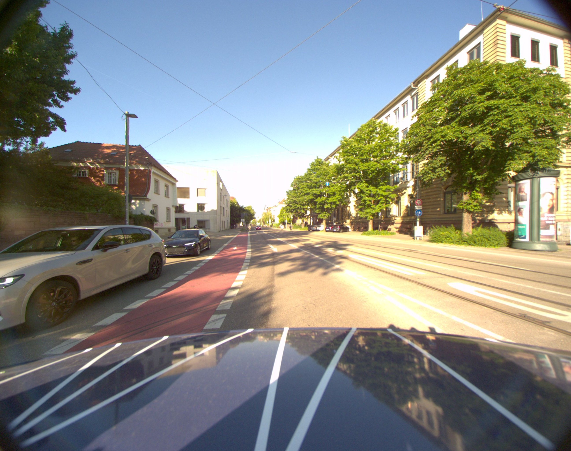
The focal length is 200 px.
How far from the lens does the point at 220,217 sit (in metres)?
47.6

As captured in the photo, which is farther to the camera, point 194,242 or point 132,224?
point 132,224

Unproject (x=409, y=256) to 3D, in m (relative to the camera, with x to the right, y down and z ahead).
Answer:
(6.08, 1.44, 9.95)

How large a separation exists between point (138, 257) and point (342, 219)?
44078 mm

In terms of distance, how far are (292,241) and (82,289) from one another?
15.9 metres

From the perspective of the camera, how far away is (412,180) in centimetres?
2630

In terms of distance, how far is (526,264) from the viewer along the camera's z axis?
26.6 ft

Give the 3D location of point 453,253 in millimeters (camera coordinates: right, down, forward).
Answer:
(9349, 1429, 11221)

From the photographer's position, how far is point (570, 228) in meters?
14.9

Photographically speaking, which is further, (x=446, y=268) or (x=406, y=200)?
(x=406, y=200)

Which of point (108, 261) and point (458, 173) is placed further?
point (458, 173)

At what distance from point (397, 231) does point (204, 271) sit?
2838 centimetres

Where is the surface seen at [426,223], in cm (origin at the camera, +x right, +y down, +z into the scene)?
(1664, -50, 2387)

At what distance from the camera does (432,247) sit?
1410 centimetres

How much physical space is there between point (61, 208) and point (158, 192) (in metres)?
13.7

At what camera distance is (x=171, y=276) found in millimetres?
6997

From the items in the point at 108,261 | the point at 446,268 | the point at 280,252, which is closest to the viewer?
the point at 108,261

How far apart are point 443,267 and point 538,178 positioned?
950 cm

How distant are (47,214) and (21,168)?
12.5 feet

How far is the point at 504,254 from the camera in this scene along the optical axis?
36.6 ft

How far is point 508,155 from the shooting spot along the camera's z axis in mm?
11136

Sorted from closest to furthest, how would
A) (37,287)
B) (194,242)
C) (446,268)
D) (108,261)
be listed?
1. (37,287)
2. (108,261)
3. (446,268)
4. (194,242)

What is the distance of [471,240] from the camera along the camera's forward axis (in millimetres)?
13490
